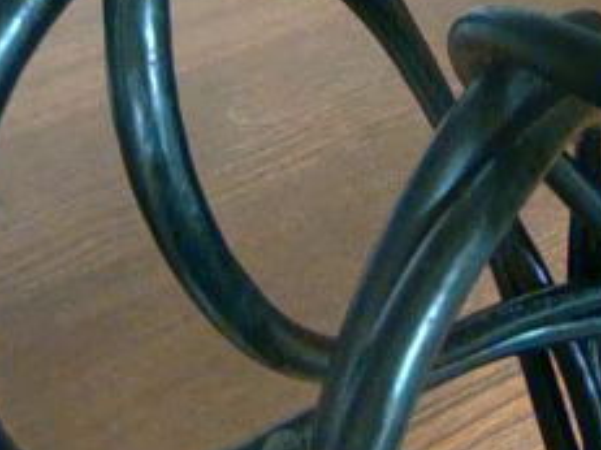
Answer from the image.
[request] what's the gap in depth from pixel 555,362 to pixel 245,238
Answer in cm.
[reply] 28.4 centimetres
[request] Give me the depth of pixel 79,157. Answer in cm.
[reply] 46.3 centimetres
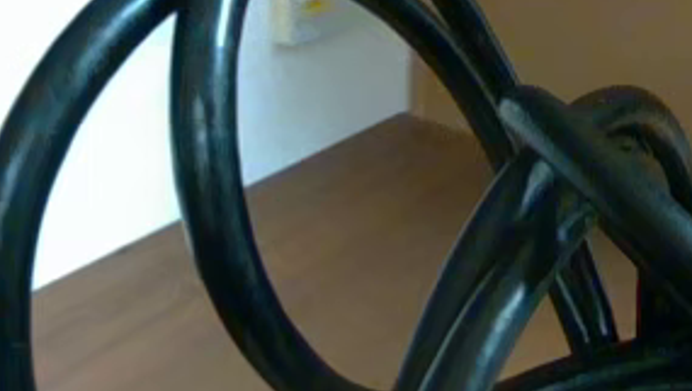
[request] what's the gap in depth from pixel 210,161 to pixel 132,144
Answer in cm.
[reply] 61.3 centimetres
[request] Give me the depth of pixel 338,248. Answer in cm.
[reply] 74.0 centimetres
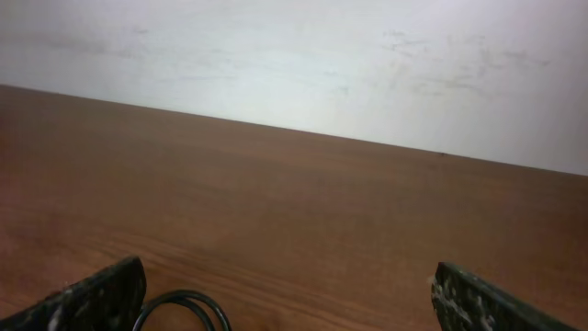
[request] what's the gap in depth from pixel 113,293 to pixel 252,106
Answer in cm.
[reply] 57.3 centimetres
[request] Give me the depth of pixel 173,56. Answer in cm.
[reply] 64.4 centimetres
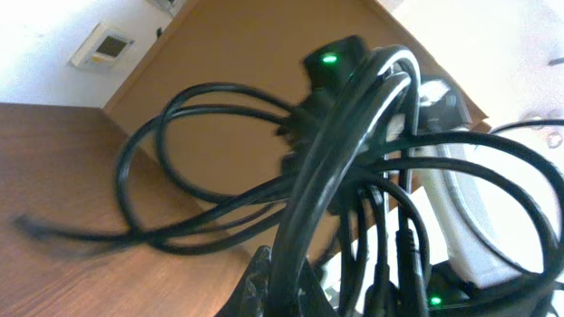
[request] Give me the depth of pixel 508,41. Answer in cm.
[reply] 115.3 centimetres
